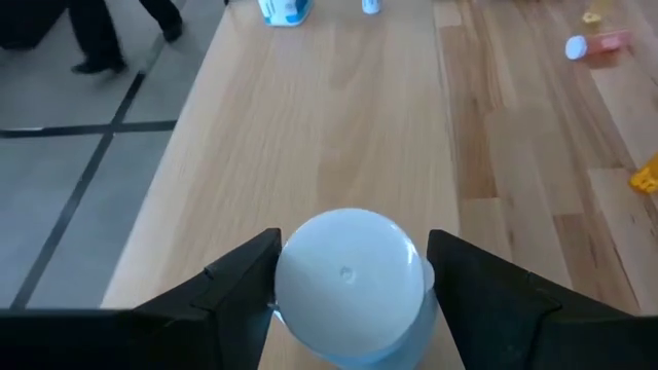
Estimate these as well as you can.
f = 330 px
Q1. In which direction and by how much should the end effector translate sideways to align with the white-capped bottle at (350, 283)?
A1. The TCP must translate sideways to align with the white-capped bottle at (350, 283), by 0.2 in left.

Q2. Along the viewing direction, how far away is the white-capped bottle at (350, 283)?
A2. From where the picture was taken, the white-capped bottle at (350, 283) is about 3.4 in away.

